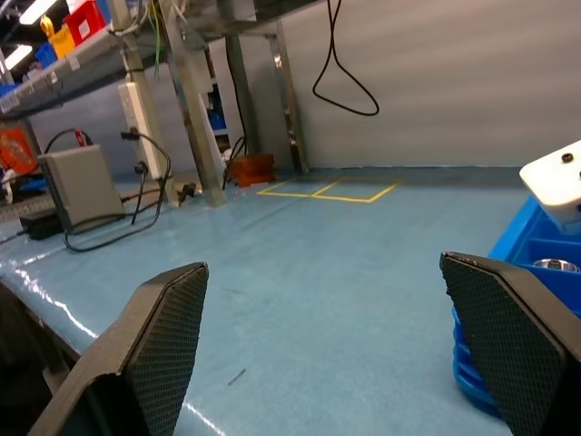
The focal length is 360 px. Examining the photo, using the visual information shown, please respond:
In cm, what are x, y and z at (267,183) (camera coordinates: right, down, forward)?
(-6.0, -9.3, 90.8)

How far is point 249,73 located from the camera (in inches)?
40.65

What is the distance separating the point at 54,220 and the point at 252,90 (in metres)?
0.618

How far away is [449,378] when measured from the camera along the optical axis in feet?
0.804

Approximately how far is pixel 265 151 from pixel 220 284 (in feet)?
2.334

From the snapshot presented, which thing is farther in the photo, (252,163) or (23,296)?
(252,163)

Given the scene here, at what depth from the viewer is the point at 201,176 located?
784mm

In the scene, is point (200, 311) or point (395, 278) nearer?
point (200, 311)

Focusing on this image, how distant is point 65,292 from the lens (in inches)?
19.76

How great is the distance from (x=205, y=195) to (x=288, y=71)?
0.409 meters

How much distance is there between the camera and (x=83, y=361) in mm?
64

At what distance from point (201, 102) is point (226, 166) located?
227 mm

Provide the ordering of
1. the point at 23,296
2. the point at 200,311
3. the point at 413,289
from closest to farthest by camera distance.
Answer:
1. the point at 200,311
2. the point at 413,289
3. the point at 23,296

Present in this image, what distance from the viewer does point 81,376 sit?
6.1cm

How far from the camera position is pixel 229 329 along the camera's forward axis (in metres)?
0.347

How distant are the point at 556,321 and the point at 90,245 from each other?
75.9cm

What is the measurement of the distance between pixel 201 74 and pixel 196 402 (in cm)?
70.7

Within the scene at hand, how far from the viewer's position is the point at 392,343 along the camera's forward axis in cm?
28.8

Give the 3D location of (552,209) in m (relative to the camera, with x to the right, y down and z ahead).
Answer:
(0.143, -0.006, 0.195)

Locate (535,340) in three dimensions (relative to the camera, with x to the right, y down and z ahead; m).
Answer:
(0.046, 0.023, 0.067)

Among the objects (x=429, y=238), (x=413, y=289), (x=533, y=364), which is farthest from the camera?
(x=429, y=238)

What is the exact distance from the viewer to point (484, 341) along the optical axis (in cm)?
8.5

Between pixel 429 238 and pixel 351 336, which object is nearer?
pixel 351 336
